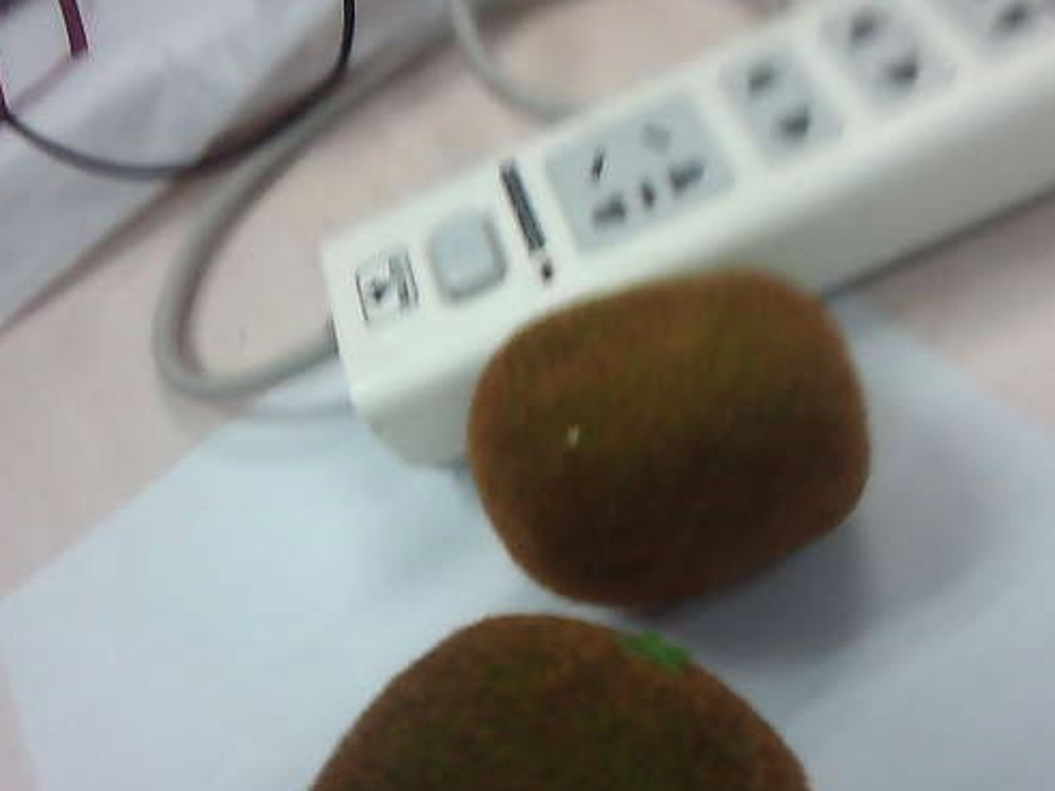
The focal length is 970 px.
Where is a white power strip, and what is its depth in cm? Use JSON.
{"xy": [909, 106], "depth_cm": 18.9}
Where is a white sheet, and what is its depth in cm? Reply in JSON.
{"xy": [1023, 691], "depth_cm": 16.5}
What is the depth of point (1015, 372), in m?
0.19
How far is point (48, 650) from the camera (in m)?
0.24
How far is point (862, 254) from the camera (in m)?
0.20
